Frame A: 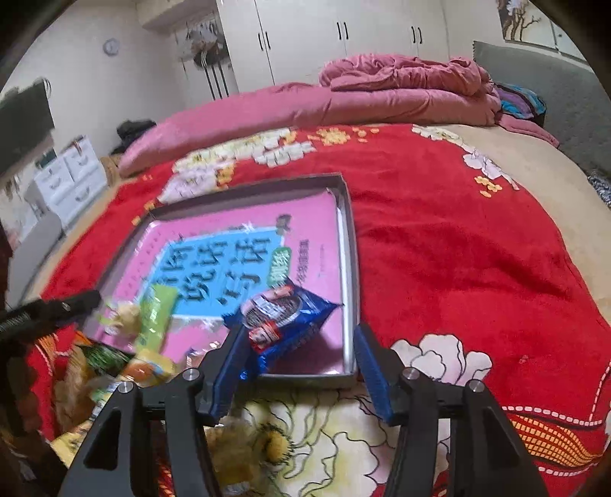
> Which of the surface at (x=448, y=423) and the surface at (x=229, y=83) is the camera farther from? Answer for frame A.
surface at (x=229, y=83)
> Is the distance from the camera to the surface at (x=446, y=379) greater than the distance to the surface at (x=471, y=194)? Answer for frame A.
No.
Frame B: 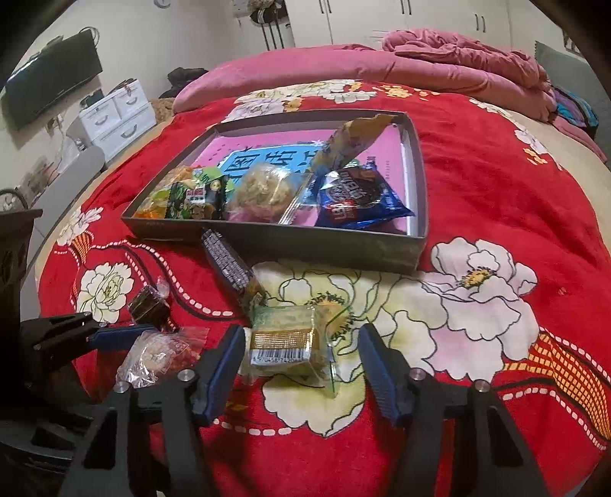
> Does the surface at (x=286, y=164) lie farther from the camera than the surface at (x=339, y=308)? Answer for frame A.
Yes.
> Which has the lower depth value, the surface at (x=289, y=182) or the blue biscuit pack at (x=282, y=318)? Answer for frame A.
blue biscuit pack at (x=282, y=318)
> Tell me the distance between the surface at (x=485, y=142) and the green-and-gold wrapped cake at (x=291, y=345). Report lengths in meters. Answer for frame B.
0.34
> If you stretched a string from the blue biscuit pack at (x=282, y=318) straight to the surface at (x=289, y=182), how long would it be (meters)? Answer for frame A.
0.19
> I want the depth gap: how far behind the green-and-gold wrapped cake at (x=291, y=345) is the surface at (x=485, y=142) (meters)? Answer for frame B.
0.10
